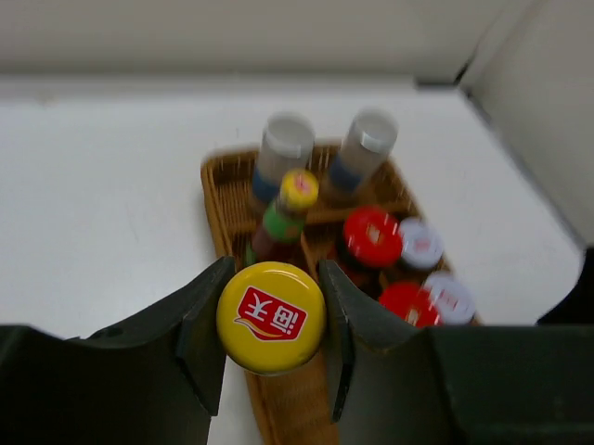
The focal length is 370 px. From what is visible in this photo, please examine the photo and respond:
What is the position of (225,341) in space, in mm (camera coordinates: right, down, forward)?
(-19, 34, 107)

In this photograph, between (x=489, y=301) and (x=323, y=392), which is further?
(x=489, y=301)

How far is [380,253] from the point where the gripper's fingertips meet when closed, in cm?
24.6

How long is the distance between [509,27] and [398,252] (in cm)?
71.0

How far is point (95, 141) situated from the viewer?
0.540 metres

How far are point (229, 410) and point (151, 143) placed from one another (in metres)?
0.399

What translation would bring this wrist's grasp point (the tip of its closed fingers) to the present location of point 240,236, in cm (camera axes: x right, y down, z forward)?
(-5.5, -0.3, 30.2)

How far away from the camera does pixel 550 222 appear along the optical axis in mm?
681

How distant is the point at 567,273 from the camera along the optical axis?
2.039 feet

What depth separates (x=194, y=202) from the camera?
0.524 metres

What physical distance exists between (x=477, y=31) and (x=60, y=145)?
829mm

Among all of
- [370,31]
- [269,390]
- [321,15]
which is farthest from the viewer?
[370,31]

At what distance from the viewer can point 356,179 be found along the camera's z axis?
0.494m

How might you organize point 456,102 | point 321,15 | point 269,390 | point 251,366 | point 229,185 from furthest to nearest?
point 456,102 > point 321,15 > point 229,185 > point 269,390 > point 251,366

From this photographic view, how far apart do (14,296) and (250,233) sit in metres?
0.273

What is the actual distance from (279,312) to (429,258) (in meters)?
0.373

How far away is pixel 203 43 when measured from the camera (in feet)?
2.018

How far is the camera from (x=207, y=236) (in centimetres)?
50.0

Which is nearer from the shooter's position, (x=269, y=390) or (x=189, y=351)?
(x=189, y=351)

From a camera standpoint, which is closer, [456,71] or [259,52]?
[259,52]

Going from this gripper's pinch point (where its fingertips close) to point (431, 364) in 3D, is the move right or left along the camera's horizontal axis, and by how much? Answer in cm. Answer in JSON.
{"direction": "right", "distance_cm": 2.0}

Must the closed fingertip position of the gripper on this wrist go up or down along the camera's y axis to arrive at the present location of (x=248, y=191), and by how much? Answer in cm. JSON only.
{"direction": "up", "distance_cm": 6.8}

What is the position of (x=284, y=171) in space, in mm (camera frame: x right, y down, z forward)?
(-6, -63, 418)

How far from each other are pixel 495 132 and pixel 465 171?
0.861 ft

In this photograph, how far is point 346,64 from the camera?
2.439 ft

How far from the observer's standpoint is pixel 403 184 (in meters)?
0.553

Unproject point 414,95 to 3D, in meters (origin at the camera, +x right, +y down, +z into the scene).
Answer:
(0.277, -0.292, 0.807)
